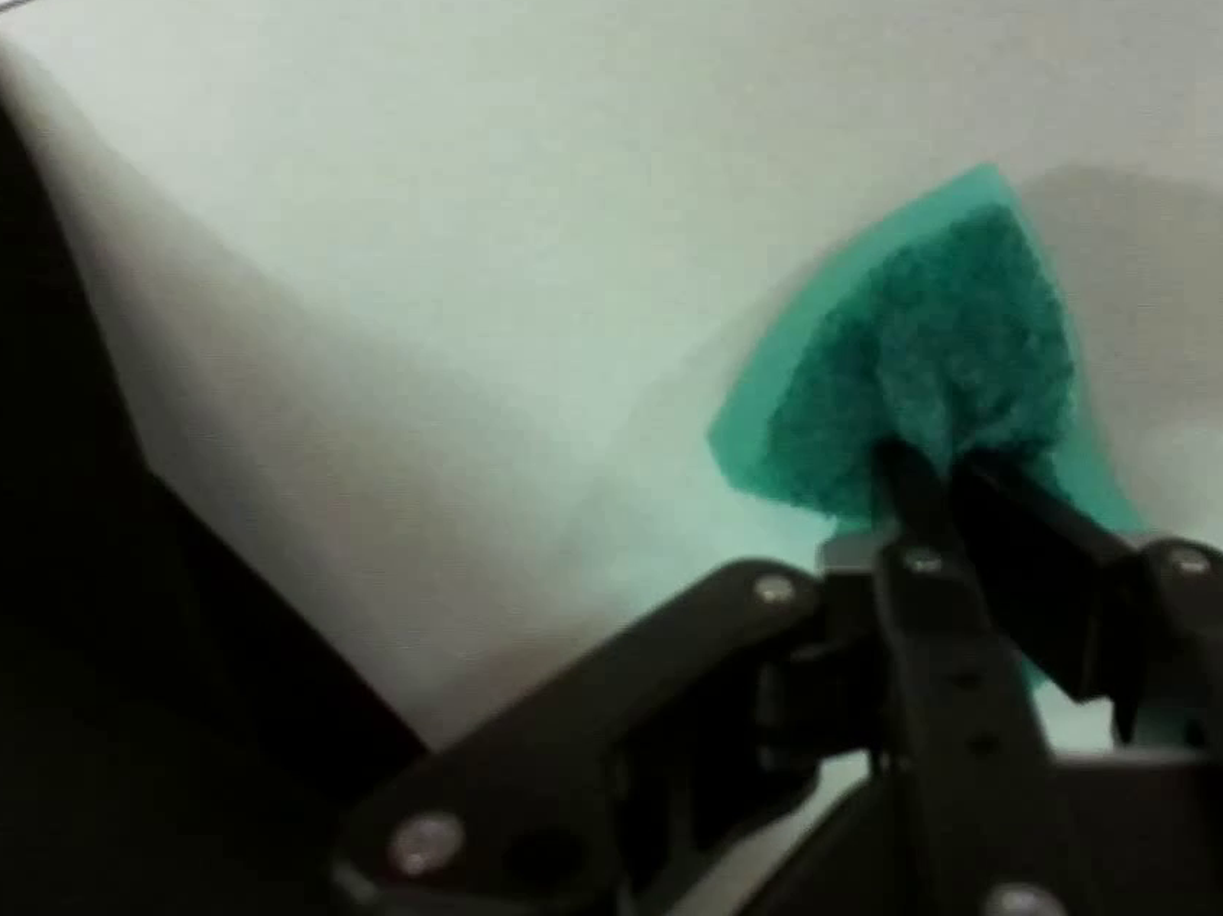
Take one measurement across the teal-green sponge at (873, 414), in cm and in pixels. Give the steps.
True size ≈ 6.1 cm
Edges: (719, 470), (1076, 342)
Size in pixels = √((1076 - 719)² + (470 - 342)²) = 379 px
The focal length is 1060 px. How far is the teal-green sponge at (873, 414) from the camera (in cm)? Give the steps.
Depth = focal length · true size / size in pixels = 1060 · 6.1 / 379 = 17.1 cm
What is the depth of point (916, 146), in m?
0.169
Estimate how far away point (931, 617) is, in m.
0.111
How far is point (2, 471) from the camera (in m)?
0.172
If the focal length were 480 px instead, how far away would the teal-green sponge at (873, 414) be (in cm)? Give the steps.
Depth = focal length · true size / size in pixels = 480 · 6.1 / 379 = 7.7 cm
